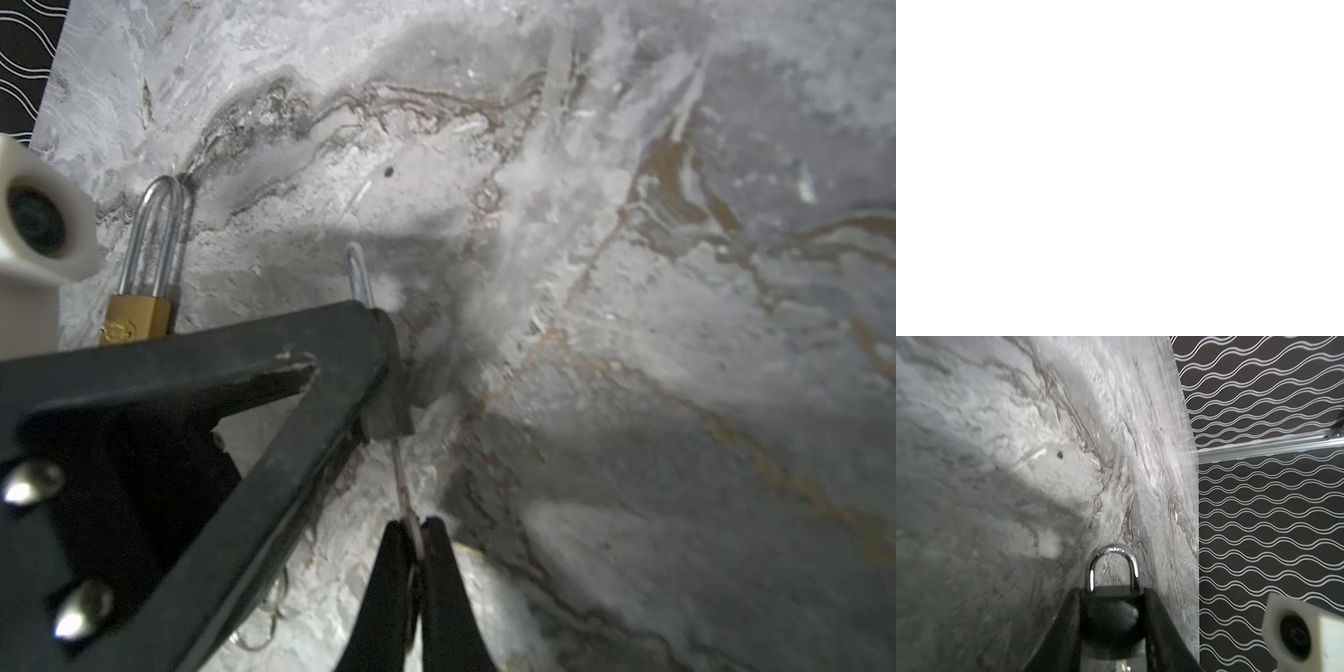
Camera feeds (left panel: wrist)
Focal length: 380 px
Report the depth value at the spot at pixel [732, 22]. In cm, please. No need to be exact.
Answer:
Approx. 10 cm.
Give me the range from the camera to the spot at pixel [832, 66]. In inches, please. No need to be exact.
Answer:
Approx. 4 in.
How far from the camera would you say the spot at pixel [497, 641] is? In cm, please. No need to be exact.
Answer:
Approx. 10 cm.
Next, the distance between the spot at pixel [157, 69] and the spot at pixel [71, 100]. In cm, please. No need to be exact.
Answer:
Approx. 19 cm.
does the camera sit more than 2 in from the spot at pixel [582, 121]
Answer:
Yes.
